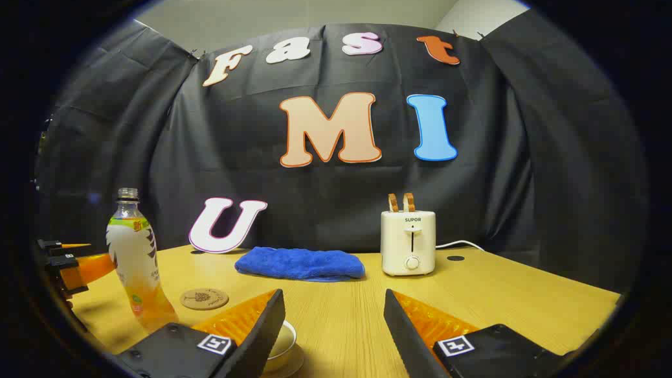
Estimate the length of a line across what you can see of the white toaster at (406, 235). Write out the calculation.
Real span ≈ 13.0 cm
Opposite edges: (380, 235), (436, 235)
Span in the image = 436 − 380 = 56 px
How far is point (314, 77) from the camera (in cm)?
78.0
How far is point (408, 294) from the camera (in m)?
0.349
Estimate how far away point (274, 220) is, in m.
0.791
